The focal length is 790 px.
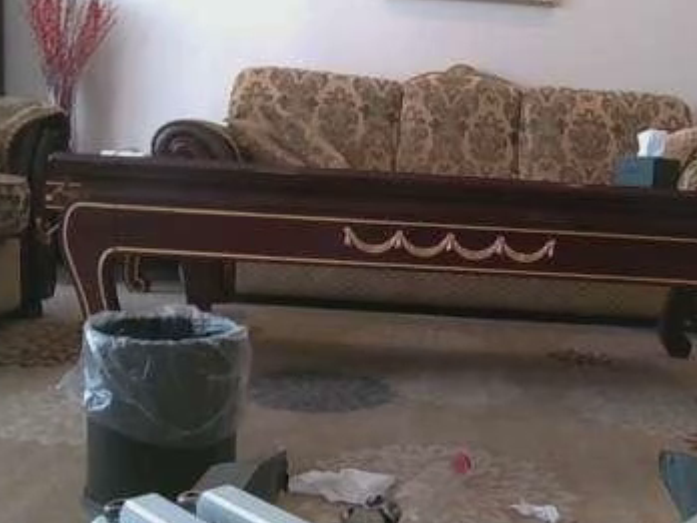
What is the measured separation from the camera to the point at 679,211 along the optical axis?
1.61 meters

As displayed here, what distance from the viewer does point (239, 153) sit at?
2.96 metres

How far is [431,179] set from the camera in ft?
5.06

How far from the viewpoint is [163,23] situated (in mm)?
3809

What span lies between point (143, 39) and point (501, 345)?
2.40 m

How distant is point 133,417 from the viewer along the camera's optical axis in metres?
1.09

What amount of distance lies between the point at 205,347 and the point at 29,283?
1.56 meters

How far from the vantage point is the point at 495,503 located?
119.6 cm

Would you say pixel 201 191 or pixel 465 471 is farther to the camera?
pixel 201 191

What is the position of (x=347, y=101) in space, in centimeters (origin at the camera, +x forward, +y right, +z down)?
(345.6, 0.4, -69.5)

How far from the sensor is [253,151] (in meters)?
2.93

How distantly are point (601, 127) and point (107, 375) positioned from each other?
8.956ft

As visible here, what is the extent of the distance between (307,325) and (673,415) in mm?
1248

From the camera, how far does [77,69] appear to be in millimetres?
3743

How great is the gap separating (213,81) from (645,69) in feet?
6.68

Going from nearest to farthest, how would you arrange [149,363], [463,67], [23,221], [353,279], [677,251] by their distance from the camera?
[149,363] < [677,251] < [23,221] < [353,279] < [463,67]

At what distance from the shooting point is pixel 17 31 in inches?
152.58

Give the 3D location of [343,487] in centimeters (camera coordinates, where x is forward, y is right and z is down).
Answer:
(122.3, -0.6, 35.4)

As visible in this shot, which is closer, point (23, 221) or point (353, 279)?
point (23, 221)

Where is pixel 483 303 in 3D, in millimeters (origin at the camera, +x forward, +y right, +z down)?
(2856, 500, 156)

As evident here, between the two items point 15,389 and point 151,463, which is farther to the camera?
point 15,389

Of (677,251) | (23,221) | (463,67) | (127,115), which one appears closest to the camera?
(677,251)

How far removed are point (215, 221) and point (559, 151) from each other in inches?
80.38
